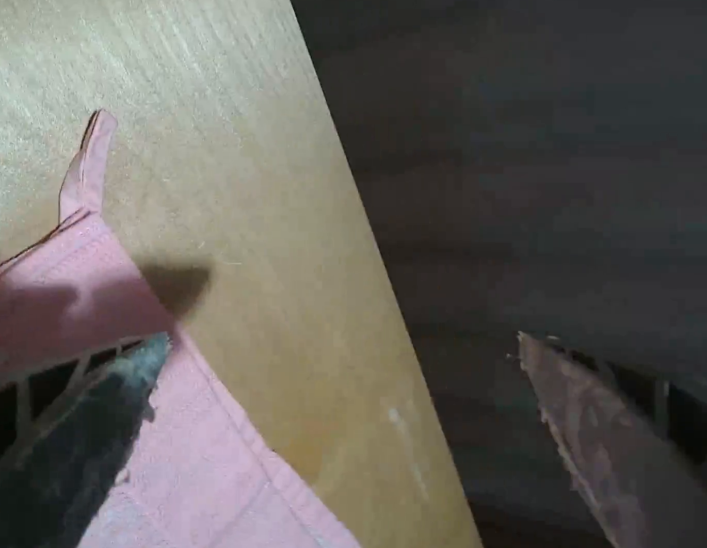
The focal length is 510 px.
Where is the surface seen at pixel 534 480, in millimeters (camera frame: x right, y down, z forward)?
(452, 524, 1268)

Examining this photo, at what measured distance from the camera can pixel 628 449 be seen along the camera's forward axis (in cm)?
7.8

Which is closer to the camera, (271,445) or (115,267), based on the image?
(115,267)

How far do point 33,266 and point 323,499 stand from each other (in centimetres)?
23.0

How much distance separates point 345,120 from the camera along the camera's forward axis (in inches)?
40.26

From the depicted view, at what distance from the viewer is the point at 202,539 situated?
24.5cm

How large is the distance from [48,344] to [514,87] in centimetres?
77.5

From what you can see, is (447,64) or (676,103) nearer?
(676,103)

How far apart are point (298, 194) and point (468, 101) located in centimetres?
64.8

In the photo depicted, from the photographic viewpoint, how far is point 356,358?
1.117 ft

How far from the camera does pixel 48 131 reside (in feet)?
0.595

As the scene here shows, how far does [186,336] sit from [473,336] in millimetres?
971

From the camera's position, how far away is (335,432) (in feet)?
1.076

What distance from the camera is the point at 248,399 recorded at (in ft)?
0.892

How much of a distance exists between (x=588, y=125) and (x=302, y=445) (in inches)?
26.49

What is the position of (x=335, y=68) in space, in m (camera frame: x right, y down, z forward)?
(-0.035, -0.406, 0.960)

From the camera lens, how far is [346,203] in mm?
321

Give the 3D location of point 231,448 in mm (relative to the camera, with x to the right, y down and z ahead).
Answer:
(-60, 87, 252)

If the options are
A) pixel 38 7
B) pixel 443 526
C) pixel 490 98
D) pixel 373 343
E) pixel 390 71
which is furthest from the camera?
pixel 390 71

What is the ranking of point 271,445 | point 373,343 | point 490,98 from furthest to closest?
1. point 490,98
2. point 373,343
3. point 271,445

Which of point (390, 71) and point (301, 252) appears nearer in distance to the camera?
point (301, 252)

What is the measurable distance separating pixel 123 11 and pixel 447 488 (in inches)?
17.13

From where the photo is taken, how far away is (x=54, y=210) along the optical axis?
0.187 metres
